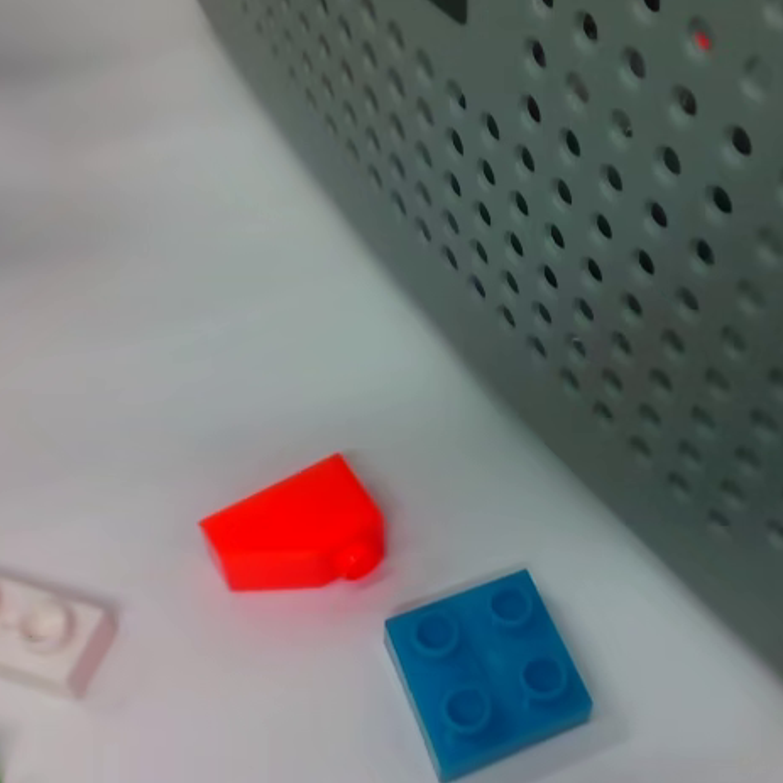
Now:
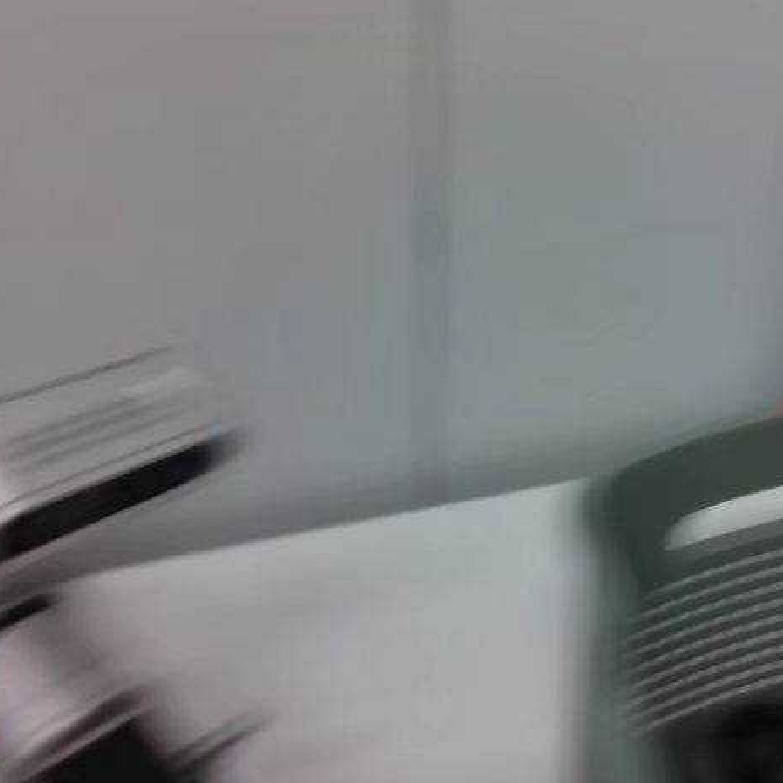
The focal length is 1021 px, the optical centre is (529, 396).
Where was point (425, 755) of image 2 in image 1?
out of view
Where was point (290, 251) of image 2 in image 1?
out of view
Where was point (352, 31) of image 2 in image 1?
out of view
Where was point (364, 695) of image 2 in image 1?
out of view
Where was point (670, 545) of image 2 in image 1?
out of view
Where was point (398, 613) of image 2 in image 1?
out of view
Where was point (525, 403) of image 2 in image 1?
out of view
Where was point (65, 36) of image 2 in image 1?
out of view
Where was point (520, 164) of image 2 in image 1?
out of view
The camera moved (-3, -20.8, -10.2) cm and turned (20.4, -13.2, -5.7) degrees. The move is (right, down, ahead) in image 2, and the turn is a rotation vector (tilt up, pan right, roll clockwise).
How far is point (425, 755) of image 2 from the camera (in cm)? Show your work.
In image 1: out of view, so can't triangulate
Estimated depth ≈ 51.0 cm
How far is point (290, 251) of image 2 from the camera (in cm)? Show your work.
In image 1: out of view, so can't triangulate
Estimated depth ≈ 57.7 cm
